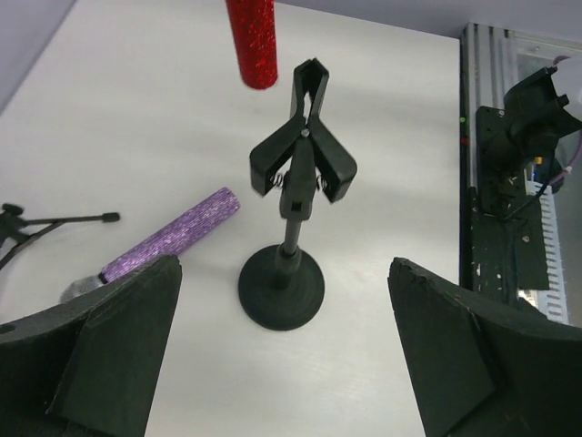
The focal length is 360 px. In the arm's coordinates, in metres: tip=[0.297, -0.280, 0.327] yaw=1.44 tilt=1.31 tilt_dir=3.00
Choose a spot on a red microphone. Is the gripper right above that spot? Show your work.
Red microphone: pixel (251, 17)
Spot straight below the gripper: (276, 344)
Offset right in the image ≈ -0.025 m
Offset up in the image ≈ 0.219 m
Image right, in the arm's axes = (cos(yaw), sin(yaw)) = (cos(1.44), sin(1.44)) = (0.130, 0.991)
Image up, in the arm's axes = (-sin(yaw), cos(yaw)) = (-0.991, 0.130)
Move = offset right × image right + offset up × image up = -0.025 × (0.130, 0.991) + 0.219 × (-0.991, 0.130) = (-0.220, 0.004) m
Goal = tip + move = (0.297, -0.280) + (-0.220, 0.004) = (0.077, -0.276) m
Length of the move = √((-0.220)² + 0.004²) = 0.220 m
Lined up (within 0.02 m)? 0.220 ≥ 0.02, so no
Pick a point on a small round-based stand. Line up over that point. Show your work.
Small round-based stand: pixel (282, 284)
Spot straight below the gripper: (276, 344)
Offset right in the image ≈ 0.006 m
Offset up in the image ≈ 0.065 m
Image right, in the arm's axes = (cos(yaw), sin(yaw)) = (cos(1.44), sin(1.44)) = (0.130, 0.991)
Image up, in the arm's axes = (-sin(yaw), cos(yaw)) = (-0.991, 0.130)
Move = offset right × image right + offset up × image up = 0.006 × (0.130, 0.991) + 0.065 × (-0.991, 0.130) = (-0.064, 0.014) m
Goal = tip + move = (0.297, -0.280) + (-0.064, 0.014) = (0.233, -0.266) m
Length of the move = √((-0.064)² + 0.014²) = 0.066 m
Lined up before moving (within 0.02 m)? 0.066 ≥ 0.02, so no
